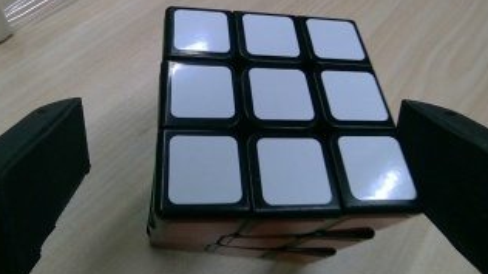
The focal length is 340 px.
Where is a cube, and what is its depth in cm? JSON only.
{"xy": [281, 175], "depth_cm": 6.7}
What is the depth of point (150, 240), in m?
0.111
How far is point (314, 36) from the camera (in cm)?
8.8
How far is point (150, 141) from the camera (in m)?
0.131
